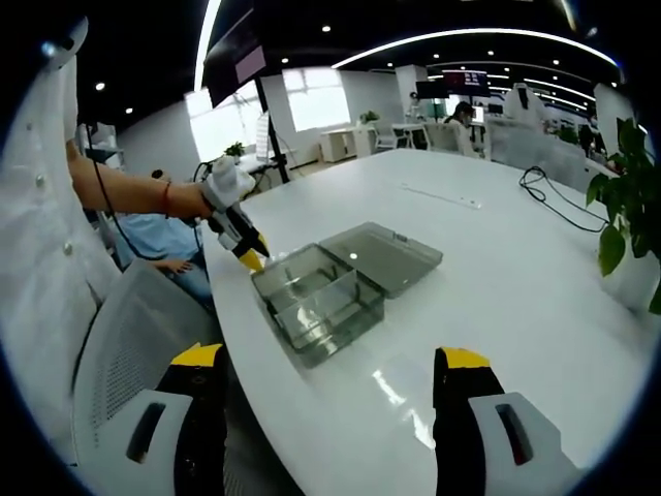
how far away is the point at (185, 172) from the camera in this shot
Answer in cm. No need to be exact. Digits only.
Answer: 376
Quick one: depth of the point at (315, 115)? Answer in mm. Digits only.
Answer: 4651
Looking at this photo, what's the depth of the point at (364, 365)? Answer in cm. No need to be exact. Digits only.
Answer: 21
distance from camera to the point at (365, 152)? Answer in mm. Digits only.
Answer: 3742
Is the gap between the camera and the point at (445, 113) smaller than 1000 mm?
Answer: No
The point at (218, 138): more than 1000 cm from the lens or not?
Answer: No
